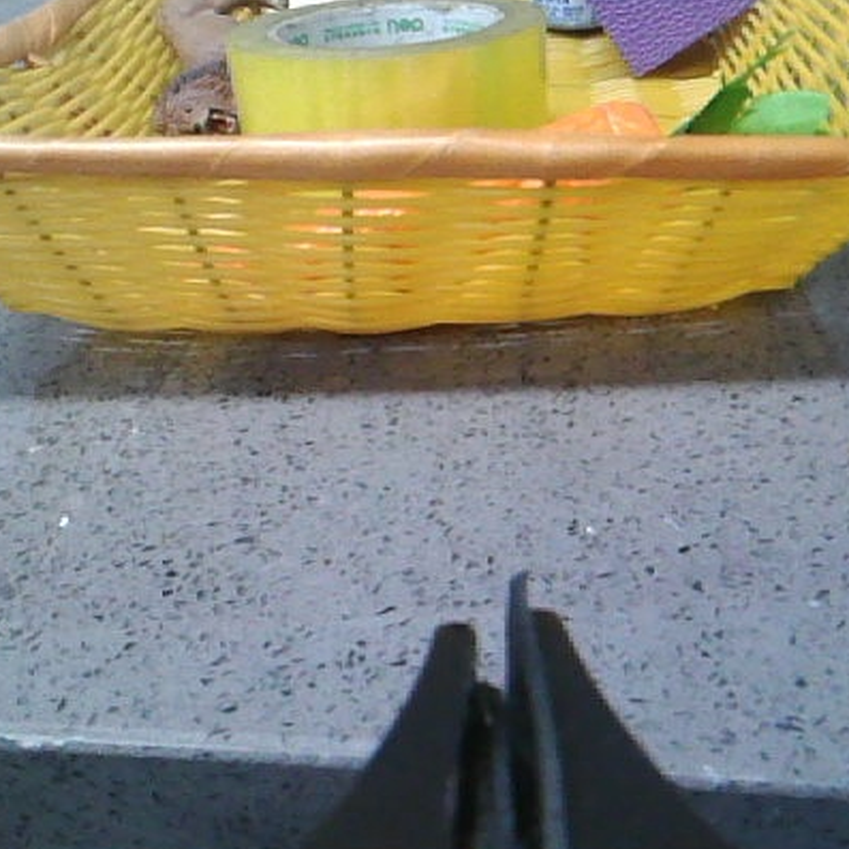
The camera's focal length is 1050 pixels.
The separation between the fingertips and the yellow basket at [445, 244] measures 165 mm.
